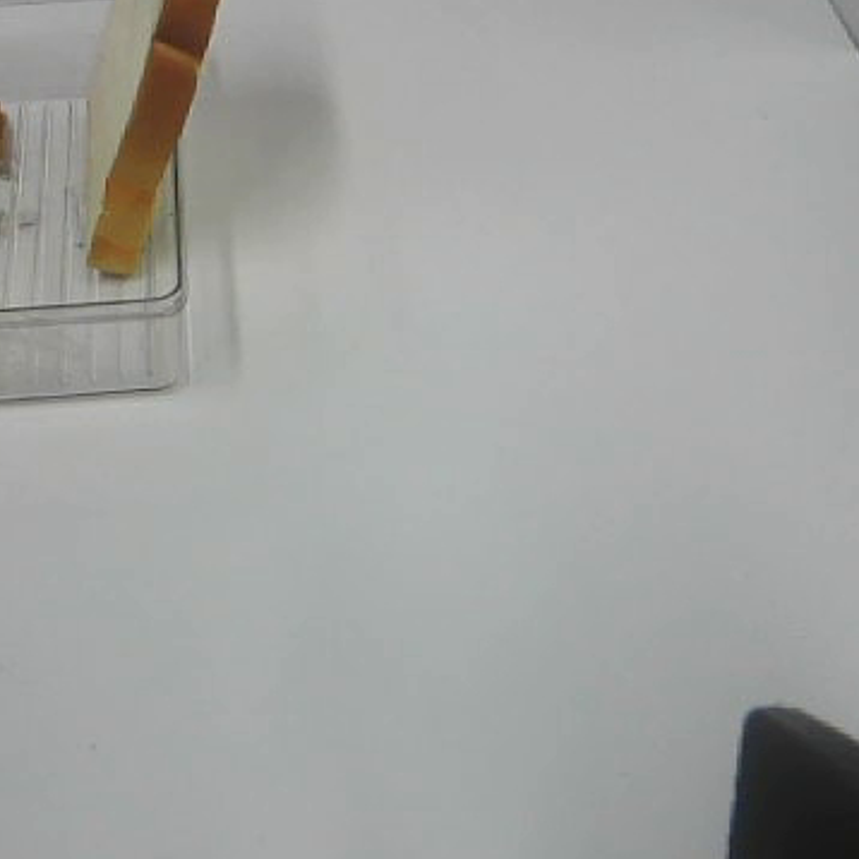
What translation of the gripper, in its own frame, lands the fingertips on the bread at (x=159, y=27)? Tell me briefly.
About 1.1 inches left, 3.0 inches up and 12.0 inches forward.
